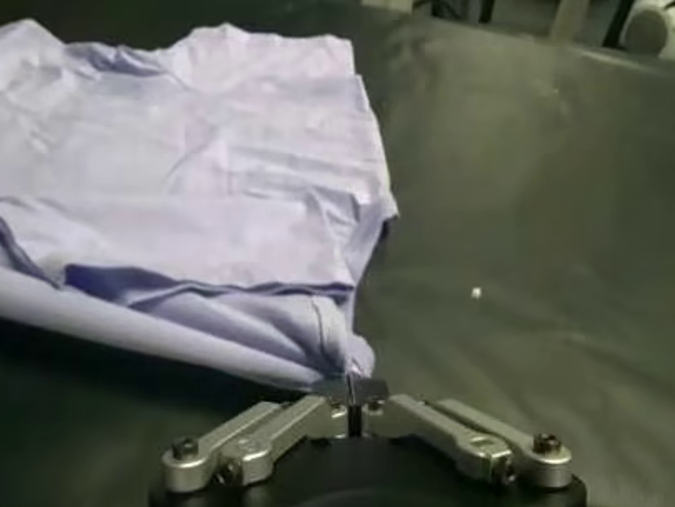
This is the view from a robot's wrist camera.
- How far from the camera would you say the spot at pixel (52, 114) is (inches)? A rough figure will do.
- 15 in.
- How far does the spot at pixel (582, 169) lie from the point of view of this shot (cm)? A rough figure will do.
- 42 cm.
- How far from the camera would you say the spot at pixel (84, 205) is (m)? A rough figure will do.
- 0.31 m.
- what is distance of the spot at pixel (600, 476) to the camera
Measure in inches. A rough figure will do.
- 9 in.
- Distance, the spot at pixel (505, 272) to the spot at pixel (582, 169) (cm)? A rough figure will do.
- 14 cm.
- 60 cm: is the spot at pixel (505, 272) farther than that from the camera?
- No.
